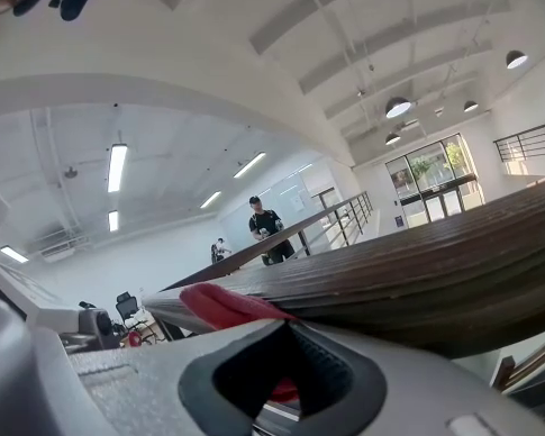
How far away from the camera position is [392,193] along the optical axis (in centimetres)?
572.5

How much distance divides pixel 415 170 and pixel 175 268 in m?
9.424

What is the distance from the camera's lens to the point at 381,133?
17.588 ft

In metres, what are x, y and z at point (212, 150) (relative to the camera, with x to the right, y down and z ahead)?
(-1.552, -1.774, 4.243)

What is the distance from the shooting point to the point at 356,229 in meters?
3.335

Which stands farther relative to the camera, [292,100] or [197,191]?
[197,191]

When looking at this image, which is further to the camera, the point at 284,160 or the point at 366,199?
the point at 366,199

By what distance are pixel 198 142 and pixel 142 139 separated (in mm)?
1258

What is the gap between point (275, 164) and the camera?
5181mm

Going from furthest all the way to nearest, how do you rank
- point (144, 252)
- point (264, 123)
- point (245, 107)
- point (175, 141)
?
point (144, 252), point (175, 141), point (264, 123), point (245, 107)

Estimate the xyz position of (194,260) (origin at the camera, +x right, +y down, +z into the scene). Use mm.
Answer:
(-2831, 1478, 5799)

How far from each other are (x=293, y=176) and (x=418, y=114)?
15.296ft

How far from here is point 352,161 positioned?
19.106 ft

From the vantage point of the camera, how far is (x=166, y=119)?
2684mm

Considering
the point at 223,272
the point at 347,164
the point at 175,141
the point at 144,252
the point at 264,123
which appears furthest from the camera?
the point at 347,164

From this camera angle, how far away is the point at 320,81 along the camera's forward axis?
2886 mm

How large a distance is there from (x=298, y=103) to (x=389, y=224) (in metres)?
5.785

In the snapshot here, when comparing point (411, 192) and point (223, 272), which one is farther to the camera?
point (411, 192)

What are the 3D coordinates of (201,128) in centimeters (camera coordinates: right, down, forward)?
(-152.1, -191.7, 336.6)

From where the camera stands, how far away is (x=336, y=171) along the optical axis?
4.309 meters

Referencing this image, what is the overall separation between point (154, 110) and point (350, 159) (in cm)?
579.5

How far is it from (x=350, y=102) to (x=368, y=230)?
335.1 cm

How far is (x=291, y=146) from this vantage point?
15.814ft
